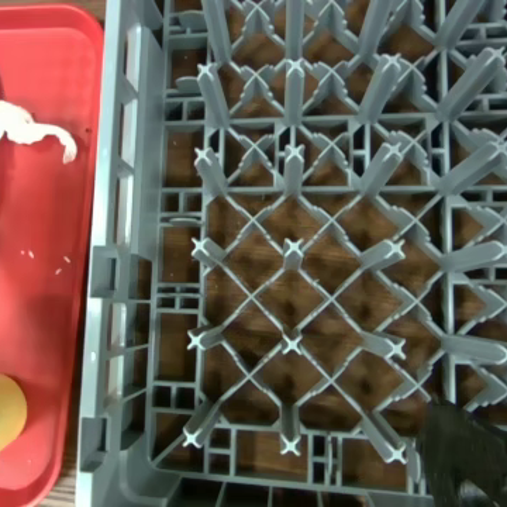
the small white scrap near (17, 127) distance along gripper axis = 312 mm
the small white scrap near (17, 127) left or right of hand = Left
